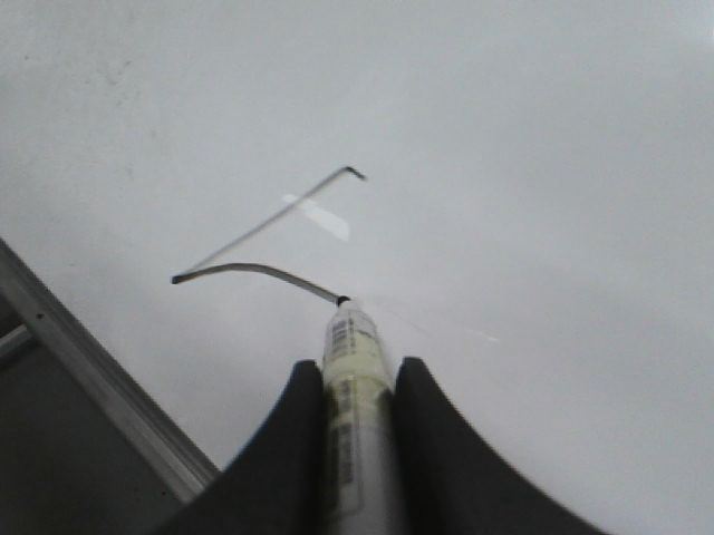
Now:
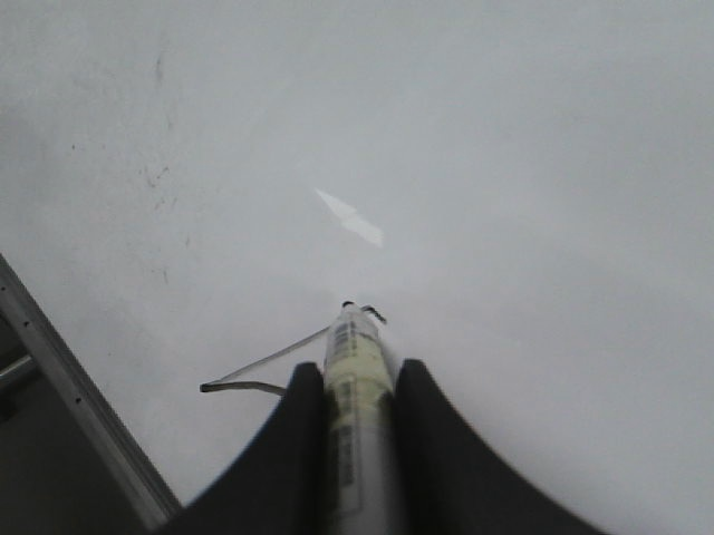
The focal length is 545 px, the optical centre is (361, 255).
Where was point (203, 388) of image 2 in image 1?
[175, 280]
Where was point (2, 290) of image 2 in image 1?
out of view
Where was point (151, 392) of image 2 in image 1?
[117, 297]
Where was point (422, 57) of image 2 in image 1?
out of view
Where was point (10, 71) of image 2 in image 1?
out of view
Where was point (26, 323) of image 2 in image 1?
out of view
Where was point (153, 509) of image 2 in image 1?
[125, 410]
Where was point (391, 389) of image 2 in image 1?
on the gripper
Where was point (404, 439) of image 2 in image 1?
on the gripper
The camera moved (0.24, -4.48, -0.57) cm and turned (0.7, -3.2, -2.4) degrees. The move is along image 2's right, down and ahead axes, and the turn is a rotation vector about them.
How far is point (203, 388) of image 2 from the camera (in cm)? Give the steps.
In image 1: (175, 280)
Lens distortion: small
With the camera's turn undone = (175, 280) rotated by (-0.7, 3.2, 2.4) degrees = (207, 279)
Shift in y = 279 - 388 = -109 px
Pixels from centre = 279 - 255 = 24 px
Depth = (focal length × move down - pixels from centre × move ahead) / shift = (545 × (-4.48) - 24 × (-0.57)) / (-109) = (-2441.6 - (-13.68)) / (-109) = -2427.92 / (-109) = 22.3 cm
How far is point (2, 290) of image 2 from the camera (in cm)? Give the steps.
In image 1: out of view, so can't triangulate
Depth by eye ≈ 31.1 cm
